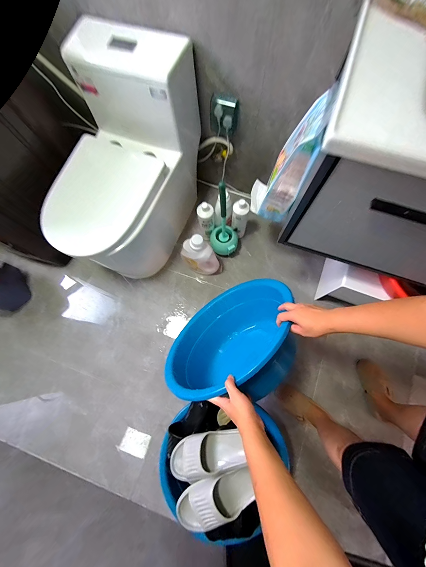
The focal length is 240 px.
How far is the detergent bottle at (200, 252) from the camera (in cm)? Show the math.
Edge pixels: (185, 239), (216, 274)
Actual size ≈ 21.0 cm
Apparent size = √((216 − 185)² + (274 − 239)²) = 47 px
Distance from the camera = focal length × actual size / apparent size = 240 × 21.0 / 47 = 107.2 cm
